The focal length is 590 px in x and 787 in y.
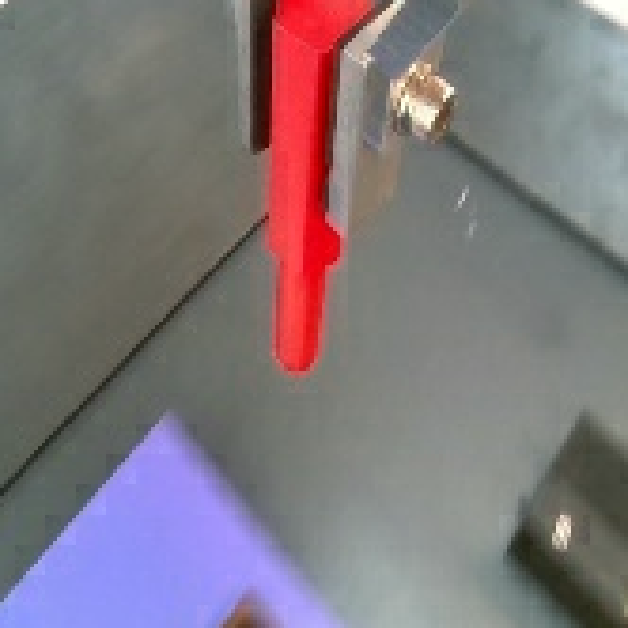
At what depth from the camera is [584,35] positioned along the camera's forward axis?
0.519 meters

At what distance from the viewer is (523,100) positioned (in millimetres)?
550

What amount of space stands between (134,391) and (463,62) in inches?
14.99

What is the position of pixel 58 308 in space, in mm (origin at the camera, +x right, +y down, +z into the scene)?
(-185, -3, 418)

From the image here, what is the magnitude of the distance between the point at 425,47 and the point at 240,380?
36.5 centimetres

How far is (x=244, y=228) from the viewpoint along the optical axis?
51.2 centimetres

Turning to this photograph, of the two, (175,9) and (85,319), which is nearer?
(85,319)

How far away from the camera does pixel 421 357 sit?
0.475m

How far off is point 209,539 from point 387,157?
0.258 m

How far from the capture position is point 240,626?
319 mm

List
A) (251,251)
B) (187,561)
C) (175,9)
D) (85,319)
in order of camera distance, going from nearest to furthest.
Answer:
1. (187,561)
2. (85,319)
3. (175,9)
4. (251,251)

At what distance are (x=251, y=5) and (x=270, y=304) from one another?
0.369 meters

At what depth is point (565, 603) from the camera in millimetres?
386

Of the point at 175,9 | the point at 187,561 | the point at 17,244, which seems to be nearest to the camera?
the point at 187,561

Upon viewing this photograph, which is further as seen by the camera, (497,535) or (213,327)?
(213,327)

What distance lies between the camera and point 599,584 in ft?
1.172

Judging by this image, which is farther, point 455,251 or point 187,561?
point 455,251

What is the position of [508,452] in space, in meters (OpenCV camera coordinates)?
(0.141, 0.075, 0.444)

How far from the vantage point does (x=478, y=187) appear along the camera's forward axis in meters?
0.562

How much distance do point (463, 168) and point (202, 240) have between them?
0.257m

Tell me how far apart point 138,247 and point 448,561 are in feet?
0.925

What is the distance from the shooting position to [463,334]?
0.488m

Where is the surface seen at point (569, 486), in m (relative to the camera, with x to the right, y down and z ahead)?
(0.178, 0.090, 0.428)
